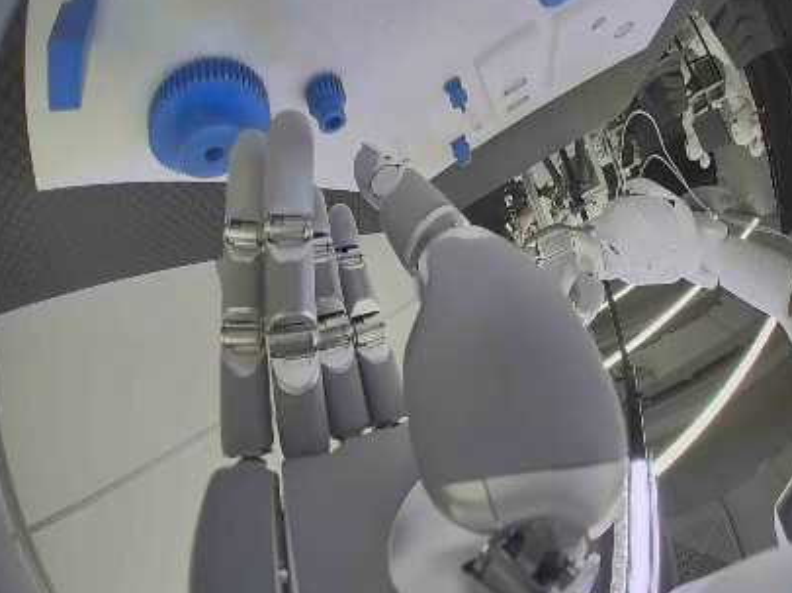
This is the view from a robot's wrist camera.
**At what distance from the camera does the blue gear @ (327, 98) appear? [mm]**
120 millimetres.

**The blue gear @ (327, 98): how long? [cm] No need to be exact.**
3 centimetres.

